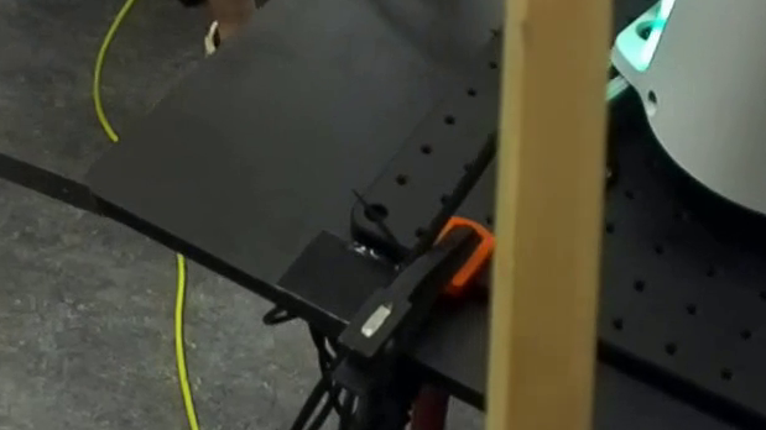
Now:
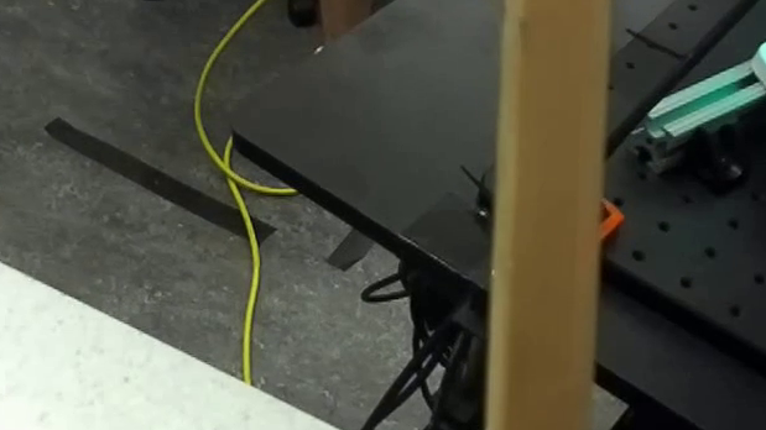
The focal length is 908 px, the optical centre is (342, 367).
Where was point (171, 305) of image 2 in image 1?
[95, 317]
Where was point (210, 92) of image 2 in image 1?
[106, 88]
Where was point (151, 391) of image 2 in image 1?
out of view
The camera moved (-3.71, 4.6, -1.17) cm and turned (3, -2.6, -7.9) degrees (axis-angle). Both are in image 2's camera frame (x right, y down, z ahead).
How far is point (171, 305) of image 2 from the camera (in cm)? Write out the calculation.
Same point in image 1: (95, 317)
Lens distortion: small
Corrected for the turn = (95, 317) rotated by (-3, 2.6, 7.9) degrees = (145, 335)
Disparity in y = 335 - 305 = 30 px
Pixels from centre = 335 - 367 = -32 px
Depth = (focal length * move down - pixels from centre * move ahead) / disparity = (908 * 4.6 - (-32) * (-1.17)) / 30 = (4176.8 - 37.44) / 30 = 4139.36 / 30 = 138.0 cm
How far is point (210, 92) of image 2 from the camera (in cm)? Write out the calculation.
Same point in image 1: (106, 88)
Lens distortion: small
Corrected for the turn = (106, 88) rotated by (-3, 2.6, 7.9) degrees = (189, 115)
Disparity in y = 115 - 92 = 23 px
Pixels from centre = 115 - 367 = -252 px
Depth = (focal length * move down - pixels from centre * move ahead) / disparity = (908 * 4.6 - (-252) * (-1.17)) / 23 = (4176.8 - 294.84) / 23 = 3881.96 / 23 = 168.8 cm
